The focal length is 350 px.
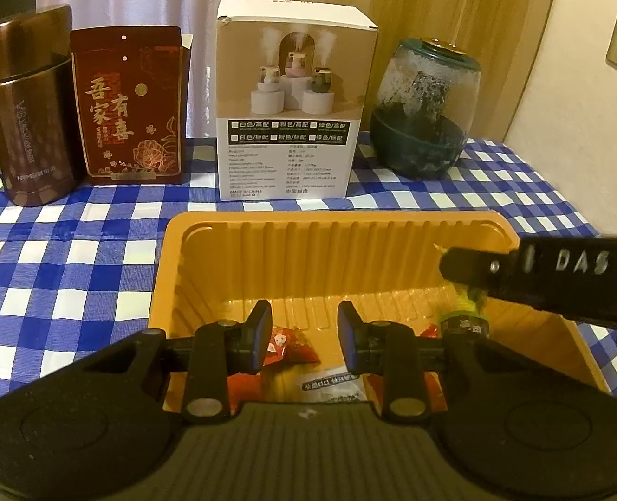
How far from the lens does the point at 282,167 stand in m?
0.327

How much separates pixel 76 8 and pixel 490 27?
124.3 cm

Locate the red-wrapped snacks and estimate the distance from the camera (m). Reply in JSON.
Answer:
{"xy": [290, 343], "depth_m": 0.217}

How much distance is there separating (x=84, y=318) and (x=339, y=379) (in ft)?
0.617

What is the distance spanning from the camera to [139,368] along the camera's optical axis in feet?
0.237

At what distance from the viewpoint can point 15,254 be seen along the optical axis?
0.236 m

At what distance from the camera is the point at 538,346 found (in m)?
0.214

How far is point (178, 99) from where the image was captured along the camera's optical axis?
0.285 metres

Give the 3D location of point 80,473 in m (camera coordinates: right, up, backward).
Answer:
(-0.037, -0.038, -0.038)

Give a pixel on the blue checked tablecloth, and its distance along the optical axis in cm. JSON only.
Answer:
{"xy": [61, 265], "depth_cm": 24.3}

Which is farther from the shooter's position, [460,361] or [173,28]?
[173,28]

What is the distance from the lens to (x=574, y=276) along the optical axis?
0.093 metres

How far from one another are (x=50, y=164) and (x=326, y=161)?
0.937 feet

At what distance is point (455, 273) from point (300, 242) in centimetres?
11.2

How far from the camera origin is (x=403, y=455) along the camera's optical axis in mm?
50

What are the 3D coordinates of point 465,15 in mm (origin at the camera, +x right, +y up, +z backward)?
(232, 337, -380)

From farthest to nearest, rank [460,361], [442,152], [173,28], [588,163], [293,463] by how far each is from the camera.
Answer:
[588,163], [442,152], [173,28], [460,361], [293,463]

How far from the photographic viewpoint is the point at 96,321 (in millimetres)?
219

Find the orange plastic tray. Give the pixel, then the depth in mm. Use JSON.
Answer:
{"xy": [339, 228], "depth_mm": 246}
